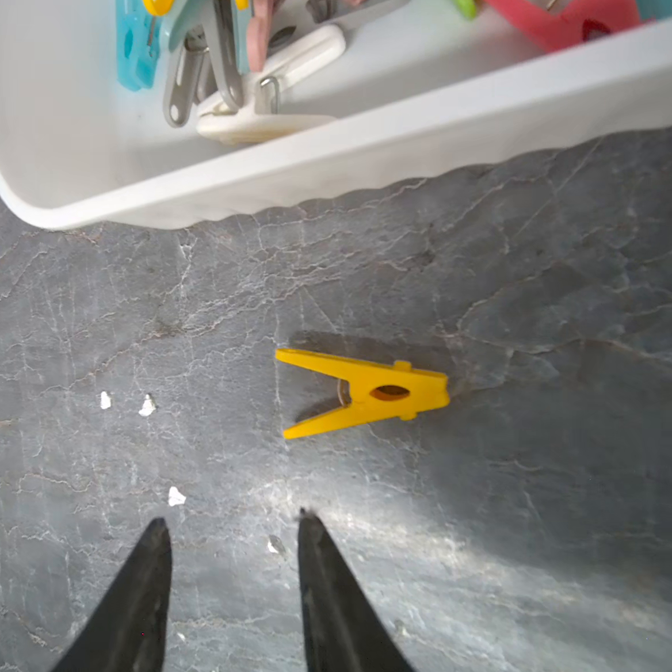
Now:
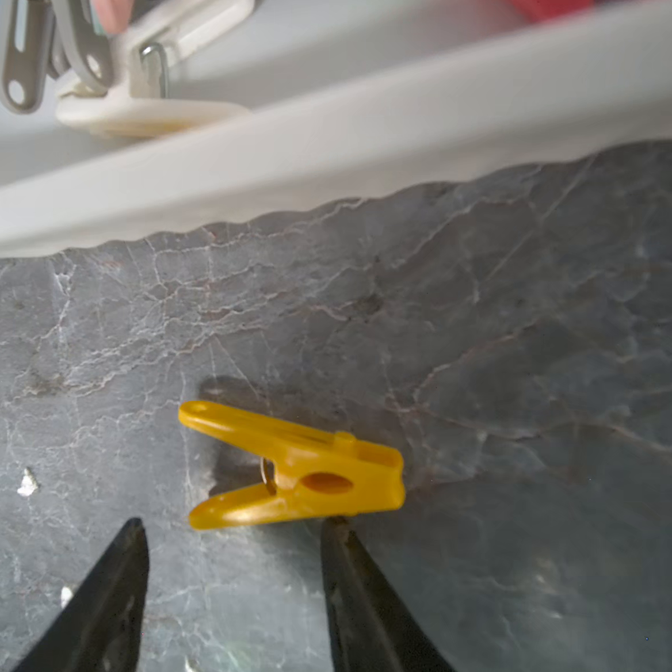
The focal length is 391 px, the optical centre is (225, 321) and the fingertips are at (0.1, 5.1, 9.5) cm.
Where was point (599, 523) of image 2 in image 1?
[600, 414]
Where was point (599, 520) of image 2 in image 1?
[600, 411]
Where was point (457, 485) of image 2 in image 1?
[490, 390]
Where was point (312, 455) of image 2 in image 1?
[378, 374]
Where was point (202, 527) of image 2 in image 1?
[287, 433]
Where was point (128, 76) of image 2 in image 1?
[253, 100]
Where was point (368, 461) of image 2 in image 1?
[421, 375]
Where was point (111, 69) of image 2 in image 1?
[242, 95]
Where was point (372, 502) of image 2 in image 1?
[425, 404]
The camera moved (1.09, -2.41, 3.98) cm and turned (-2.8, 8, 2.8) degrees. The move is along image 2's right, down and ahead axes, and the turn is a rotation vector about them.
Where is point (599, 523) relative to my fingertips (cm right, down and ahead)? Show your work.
In image 1: (600, 414)
Lens distortion: small
Without the rotation = (600, 414) rotated by (2.8, -8, -2.8) degrees = (508, 370)
Shift in y = 370 - 523 = -153 px
Pixels from centre = 370 - 321 = 49 px
Depth = (focal length * move down - pixels from centre * move ahead) / shift = (391 * (-2.41) - 49 * 3.98) / (-153) = (-942.31 - 195.02) / (-153) = -1137.33 / (-153) = 7.4 cm
Right of the camera ≈ 7.2 cm
Down from the camera ≈ 3.6 cm
From the fingertips = (right, down, depth) - fingertips = (7.2, 3.6, 7.4) - (0.1, 5.1, 9.5) = (7.1, -1.5, -2.1) cm
Would the fingertips close on that exact spot? no
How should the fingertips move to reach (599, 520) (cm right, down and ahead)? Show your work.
In image 1: (600, 411)
Lens distortion: small
Without the rotation = (600, 411) rotated by (2.8, -8, -2.8) degrees = (507, 367)
Shift in y = 367 - 520 = -153 px
Pixels from centre = 367 - 321 = 46 px
Depth = (focal length * move down - pixels from centre * move ahead) / shift = (391 * (-2.41) - 46 * 3.98) / (-153) = (-942.31 - 183.08) / (-153) = -1125.39 / (-153) = 7.4 cm
Right of the camera ≈ 7.1 cm
Down from the camera ≈ 3.5 cm
From the fingertips = (right, down, depth) - fingertips = (7.1, 3.5, 7.4) - (0.1, 5.1, 9.5) = (7.0, -1.6, -2.1) cm
Would the fingertips close on that exact spot? no
